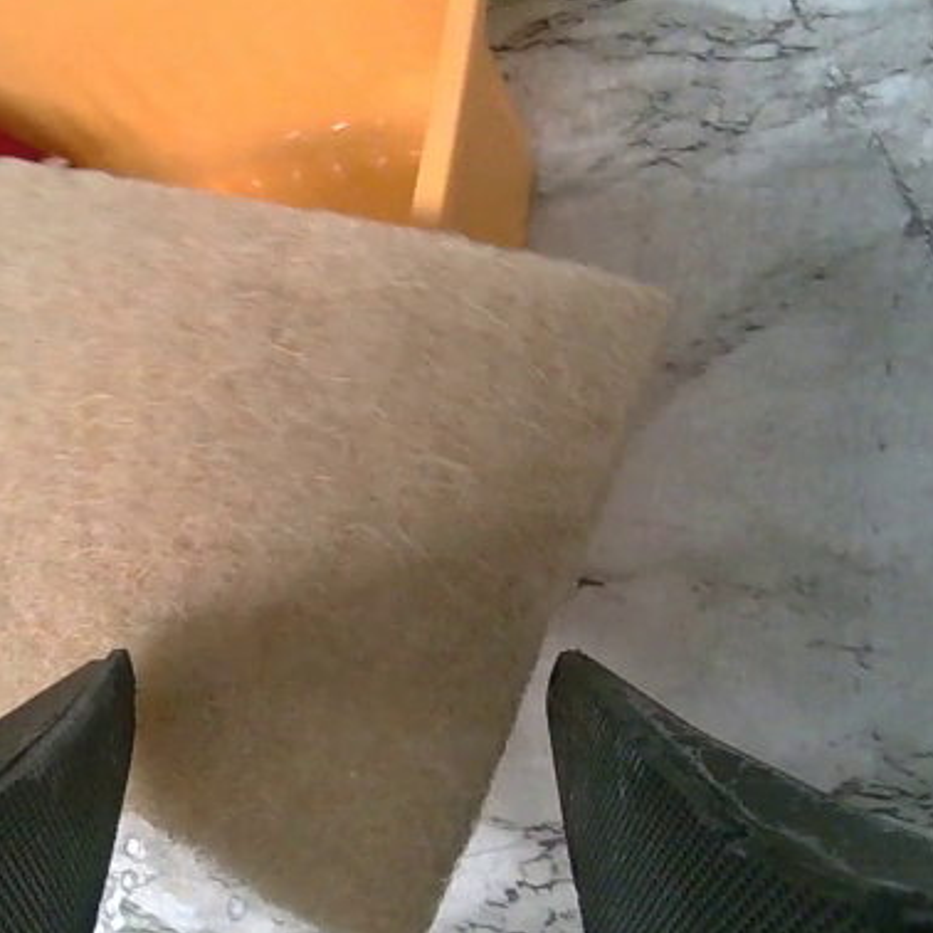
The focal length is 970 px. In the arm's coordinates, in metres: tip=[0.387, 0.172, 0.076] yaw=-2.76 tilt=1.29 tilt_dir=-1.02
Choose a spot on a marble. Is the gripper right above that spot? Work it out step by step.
Marble: at (862, 561)
Going straight down, the gripper lands at: (318, 685)
Offset right in the image ≈ 0.076 m
Offset up in the image ≈ 0.026 m
Image right, in the arm's axes = (cos(yaw), sin(yaw)) = (cos(-2.76), sin(-2.76)) = (-0.928, -0.372)
Image up, in the arm's axes = (-sin(yaw), cos(yaw)) = (0.372, -0.928)
Move = offset right · image right + offset up · image up = 0.076 · (-0.928, -0.372) + 0.026 · (0.372, -0.928) = (-0.061, -0.052) m
New position = tip + move = (0.387, 0.172) + (-0.061, -0.052) = (0.326, 0.120) m
Length of the move = √((-0.061)² + (-0.052)²) = 0.080 m
Lined up (within 0.02 m)? 0.080 ≥ 0.02, so no
